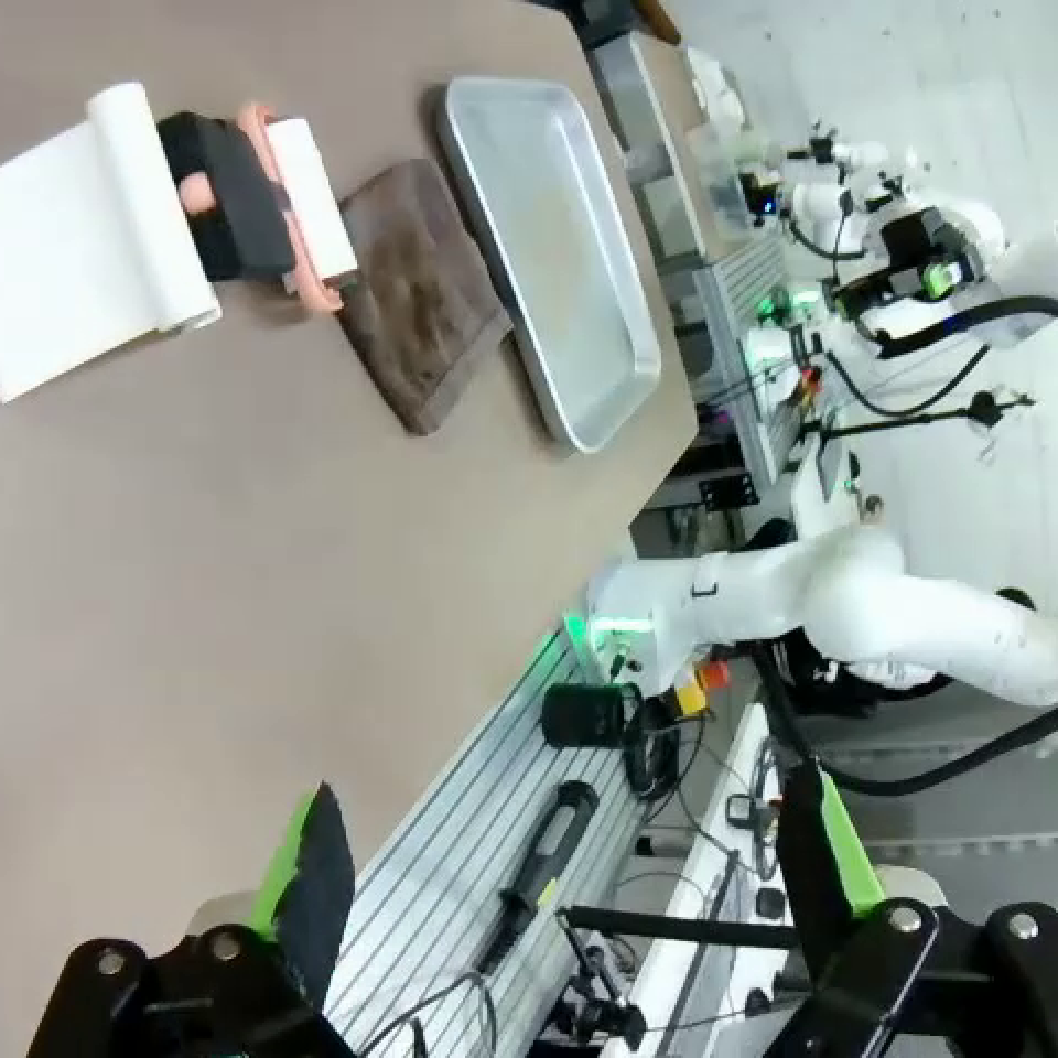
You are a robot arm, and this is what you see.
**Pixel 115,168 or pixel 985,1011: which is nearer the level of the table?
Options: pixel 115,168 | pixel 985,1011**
pixel 115,168

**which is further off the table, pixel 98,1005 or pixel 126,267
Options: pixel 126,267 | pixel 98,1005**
pixel 98,1005

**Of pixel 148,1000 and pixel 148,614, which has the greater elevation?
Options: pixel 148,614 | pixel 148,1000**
pixel 148,1000

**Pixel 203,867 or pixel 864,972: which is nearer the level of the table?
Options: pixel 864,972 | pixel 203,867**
pixel 203,867

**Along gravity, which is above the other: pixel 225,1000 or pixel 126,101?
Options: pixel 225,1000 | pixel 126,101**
pixel 225,1000

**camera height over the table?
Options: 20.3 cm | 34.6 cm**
34.6 cm

